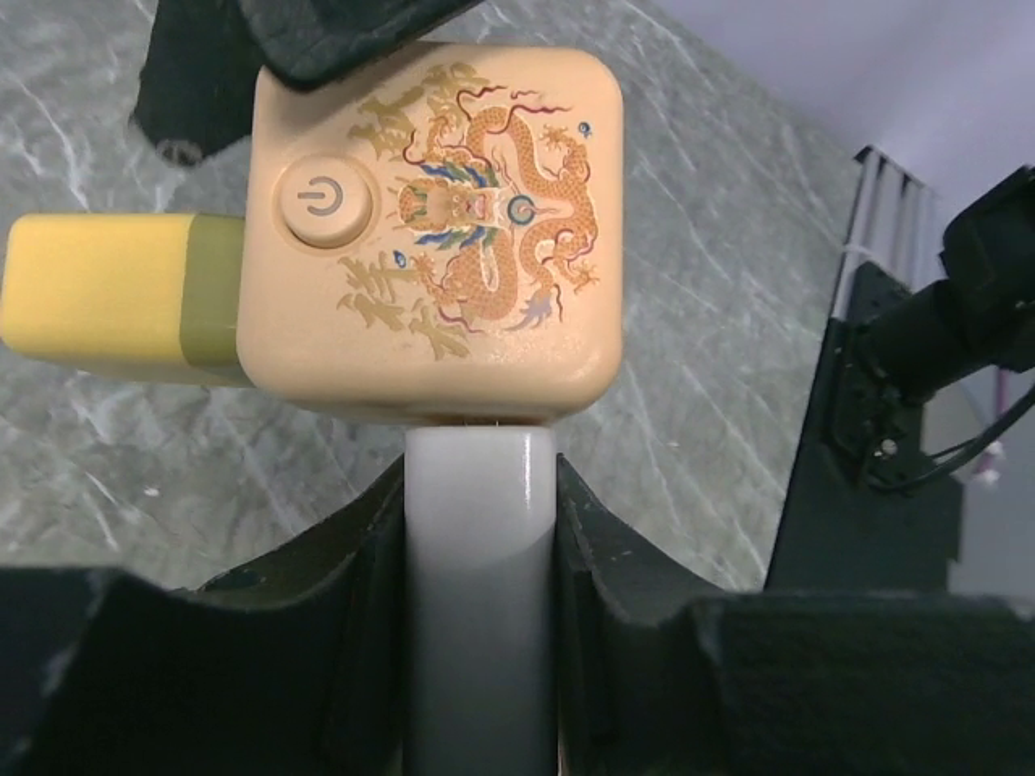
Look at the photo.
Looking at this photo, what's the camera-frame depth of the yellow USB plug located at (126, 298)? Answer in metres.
Approximately 0.103 metres.
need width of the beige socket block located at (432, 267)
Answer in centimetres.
I'd estimate 5.4 centimetres.
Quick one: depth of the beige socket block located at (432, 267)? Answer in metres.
Roughly 0.089 metres from the viewpoint.
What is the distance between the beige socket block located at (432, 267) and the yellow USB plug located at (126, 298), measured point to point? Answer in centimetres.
They're about 5.4 centimetres apart.
